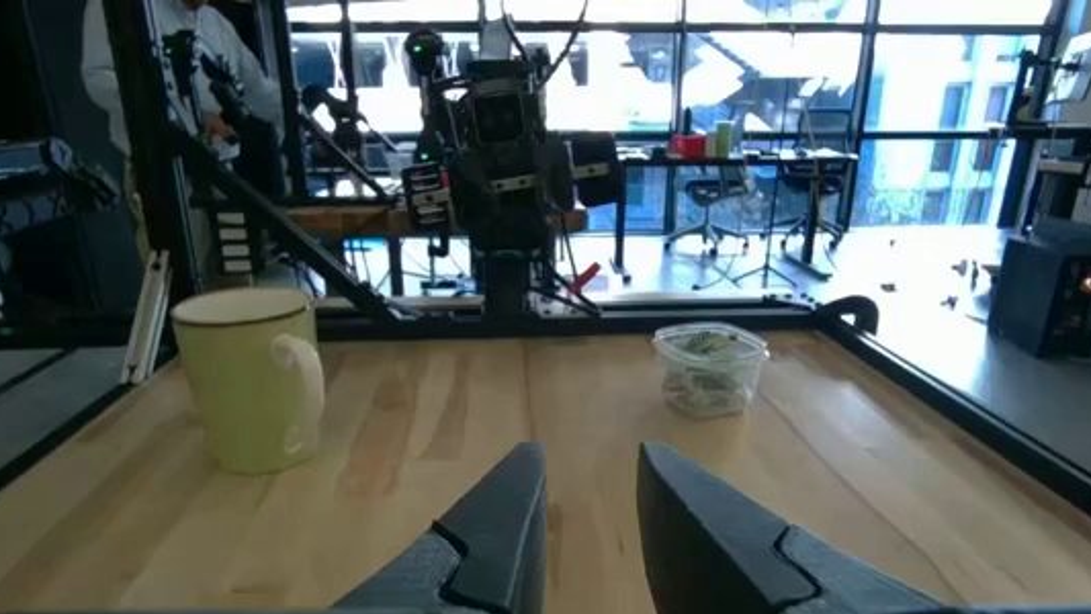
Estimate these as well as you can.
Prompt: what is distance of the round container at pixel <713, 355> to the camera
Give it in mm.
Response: 559 millimeters

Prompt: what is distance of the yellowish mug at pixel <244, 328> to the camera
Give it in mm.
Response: 433 millimeters

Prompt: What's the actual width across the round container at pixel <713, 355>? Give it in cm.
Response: 7.5 centimeters

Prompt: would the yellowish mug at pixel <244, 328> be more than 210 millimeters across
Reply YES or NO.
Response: NO

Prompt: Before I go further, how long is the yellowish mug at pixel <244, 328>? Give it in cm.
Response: 13.4 centimeters

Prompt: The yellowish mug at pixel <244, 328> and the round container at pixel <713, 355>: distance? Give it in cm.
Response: 36.0 centimeters

